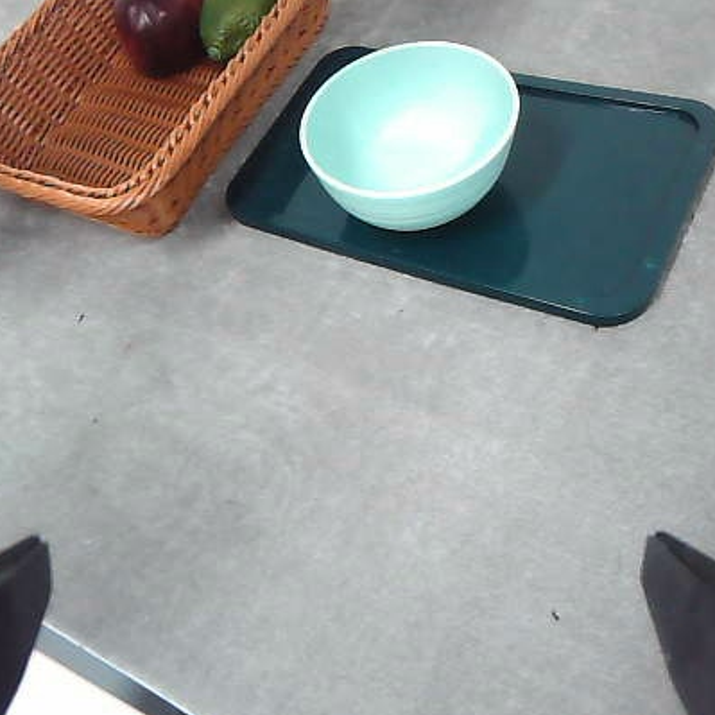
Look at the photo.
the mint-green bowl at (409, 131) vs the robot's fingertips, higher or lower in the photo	Higher.
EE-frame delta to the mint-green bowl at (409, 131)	Right: 1.5 inches, up: 1.1 inches, forward: 16.0 inches.
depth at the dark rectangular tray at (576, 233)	17.5 inches.
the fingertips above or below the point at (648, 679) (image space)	Above.
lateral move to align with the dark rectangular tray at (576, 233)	Right: 5.0 inches.
